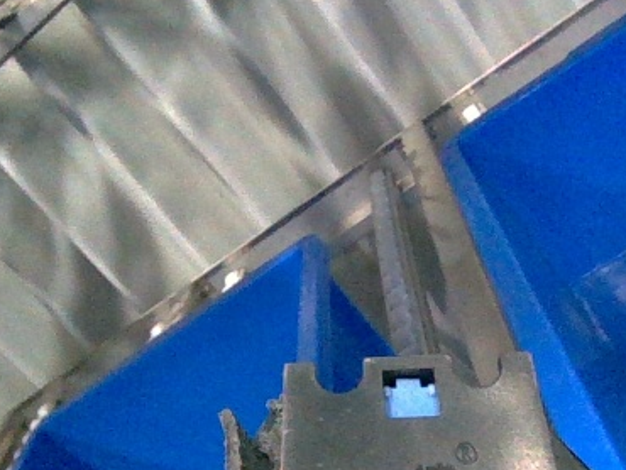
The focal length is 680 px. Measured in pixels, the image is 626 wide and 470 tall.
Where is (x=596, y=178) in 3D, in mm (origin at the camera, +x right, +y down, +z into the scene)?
(227, -45, 530)

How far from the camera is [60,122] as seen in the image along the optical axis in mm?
1179

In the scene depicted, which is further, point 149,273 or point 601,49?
point 149,273

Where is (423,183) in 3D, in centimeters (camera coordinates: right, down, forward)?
(15.0, -6.9, 90.9)

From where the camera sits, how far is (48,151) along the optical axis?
119.9 centimetres

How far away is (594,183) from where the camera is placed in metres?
0.532

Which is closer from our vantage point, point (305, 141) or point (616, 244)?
point (616, 244)

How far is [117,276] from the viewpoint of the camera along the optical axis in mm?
1278

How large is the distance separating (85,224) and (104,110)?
0.213m

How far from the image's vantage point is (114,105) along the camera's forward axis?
3.816ft

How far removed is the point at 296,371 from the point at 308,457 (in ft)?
0.040

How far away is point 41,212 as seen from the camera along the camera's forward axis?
4.071ft

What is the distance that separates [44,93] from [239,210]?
374mm

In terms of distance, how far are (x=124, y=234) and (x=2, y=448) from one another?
51.0 cm

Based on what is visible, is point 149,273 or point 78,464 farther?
point 149,273

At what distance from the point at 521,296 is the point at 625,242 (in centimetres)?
26.8

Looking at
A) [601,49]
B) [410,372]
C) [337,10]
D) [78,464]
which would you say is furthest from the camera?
[337,10]

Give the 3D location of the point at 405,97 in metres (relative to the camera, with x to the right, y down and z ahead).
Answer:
(0.154, -0.228, 1.129)

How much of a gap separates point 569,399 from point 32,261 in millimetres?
1185

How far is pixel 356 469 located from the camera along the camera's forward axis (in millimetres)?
75

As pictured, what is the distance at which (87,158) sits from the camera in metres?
1.200

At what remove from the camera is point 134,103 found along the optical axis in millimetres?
1161

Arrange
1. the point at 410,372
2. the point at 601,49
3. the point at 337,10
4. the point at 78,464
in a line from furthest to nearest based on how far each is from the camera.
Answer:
1. the point at 337,10
2. the point at 78,464
3. the point at 601,49
4. the point at 410,372
